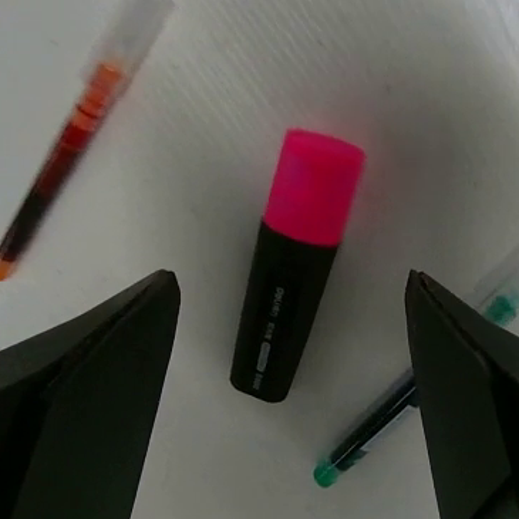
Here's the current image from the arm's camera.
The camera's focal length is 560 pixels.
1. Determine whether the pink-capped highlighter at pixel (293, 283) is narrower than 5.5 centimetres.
Yep.
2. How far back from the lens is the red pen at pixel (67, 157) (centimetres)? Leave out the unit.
20.3
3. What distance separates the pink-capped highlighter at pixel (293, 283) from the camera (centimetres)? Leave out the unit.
18.8
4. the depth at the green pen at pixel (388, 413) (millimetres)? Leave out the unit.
207
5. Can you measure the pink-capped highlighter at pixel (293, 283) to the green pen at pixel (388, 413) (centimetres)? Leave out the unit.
6.4
